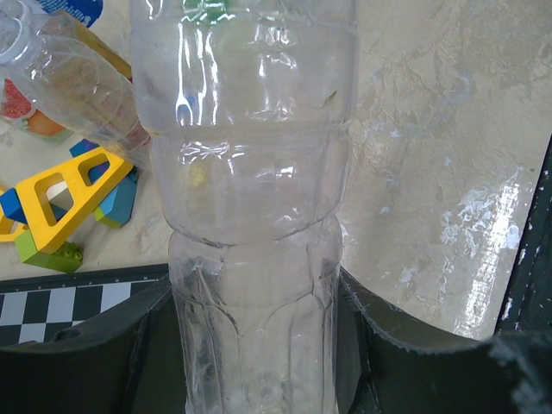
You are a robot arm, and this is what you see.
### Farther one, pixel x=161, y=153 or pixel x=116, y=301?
pixel x=116, y=301

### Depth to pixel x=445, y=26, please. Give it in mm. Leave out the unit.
336

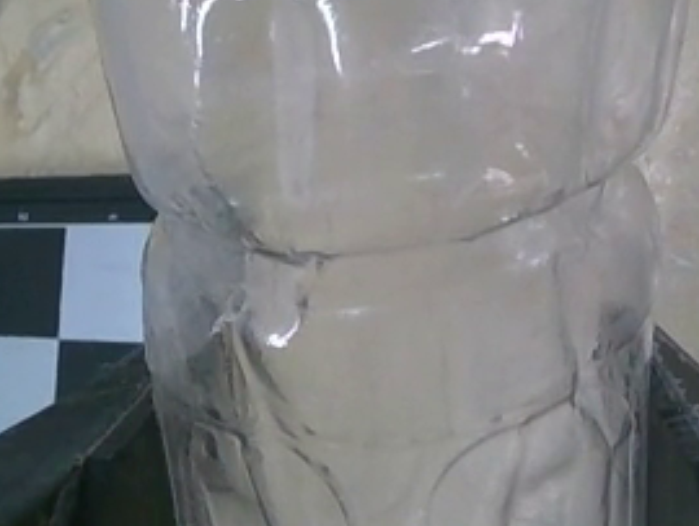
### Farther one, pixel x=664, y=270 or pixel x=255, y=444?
pixel x=664, y=270

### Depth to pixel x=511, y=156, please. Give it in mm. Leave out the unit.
80

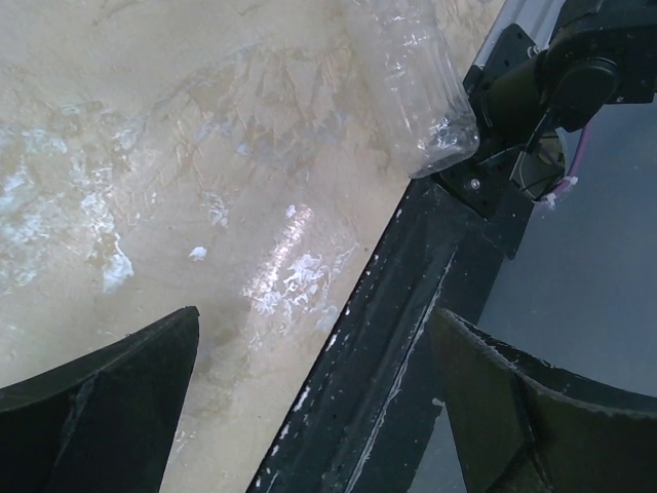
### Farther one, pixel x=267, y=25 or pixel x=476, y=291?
pixel x=476, y=291

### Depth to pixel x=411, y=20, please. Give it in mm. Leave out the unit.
311

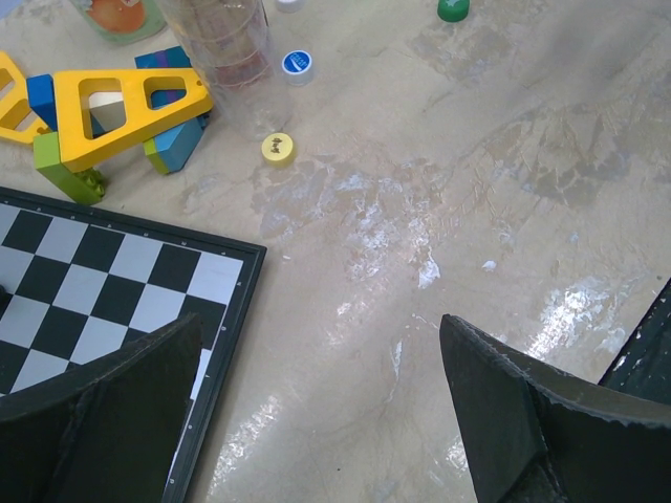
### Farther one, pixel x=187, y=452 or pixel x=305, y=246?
pixel x=305, y=246

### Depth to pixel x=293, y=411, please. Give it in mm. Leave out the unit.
298

